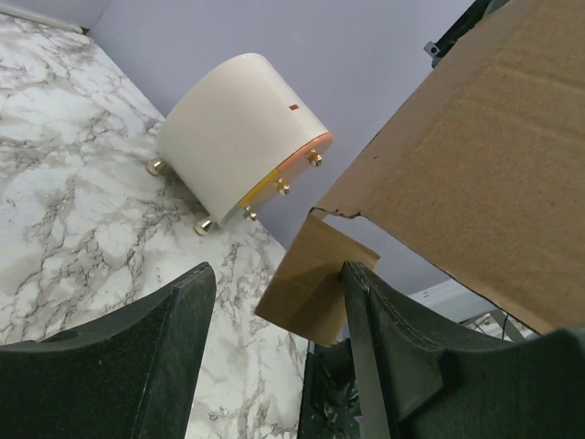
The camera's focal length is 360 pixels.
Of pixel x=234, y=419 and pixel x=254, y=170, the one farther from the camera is pixel x=254, y=170.
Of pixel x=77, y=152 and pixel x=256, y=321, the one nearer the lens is pixel x=77, y=152.
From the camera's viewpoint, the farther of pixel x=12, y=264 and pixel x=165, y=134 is pixel x=165, y=134.
